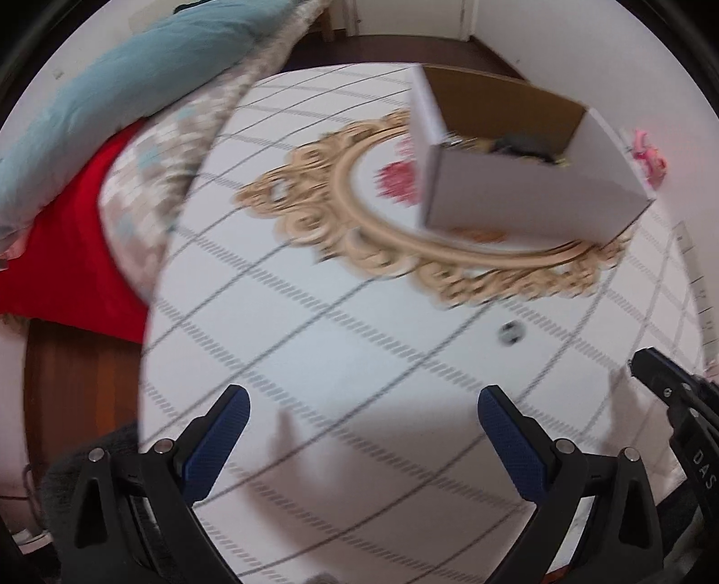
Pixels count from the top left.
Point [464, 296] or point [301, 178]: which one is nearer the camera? Point [464, 296].
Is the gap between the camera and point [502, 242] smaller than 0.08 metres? No.
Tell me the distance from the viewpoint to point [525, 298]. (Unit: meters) 0.158 metres.
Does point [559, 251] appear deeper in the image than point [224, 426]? Yes.
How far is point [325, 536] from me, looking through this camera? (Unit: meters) 0.111 metres.
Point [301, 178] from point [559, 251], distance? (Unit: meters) 0.209 metres.
